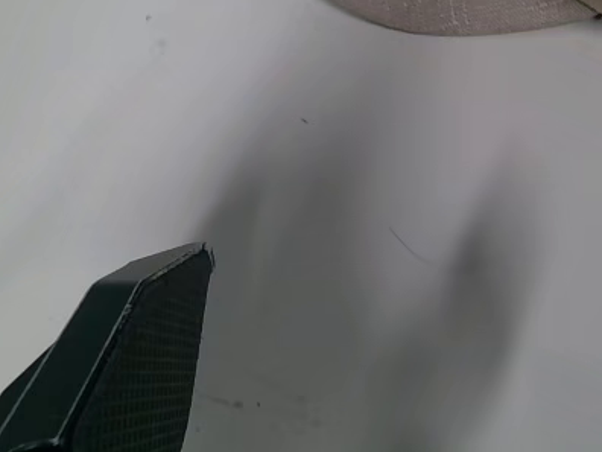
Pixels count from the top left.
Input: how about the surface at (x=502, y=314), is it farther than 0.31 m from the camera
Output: No.
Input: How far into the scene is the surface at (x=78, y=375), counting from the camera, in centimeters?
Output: 6.5 cm.
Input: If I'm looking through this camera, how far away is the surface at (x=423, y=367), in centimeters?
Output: 15.2 cm.
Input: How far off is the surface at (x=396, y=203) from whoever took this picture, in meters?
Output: 0.164 m.
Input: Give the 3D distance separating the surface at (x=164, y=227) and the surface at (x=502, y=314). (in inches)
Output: 3.6 in.
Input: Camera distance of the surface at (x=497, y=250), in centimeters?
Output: 16.2 cm.
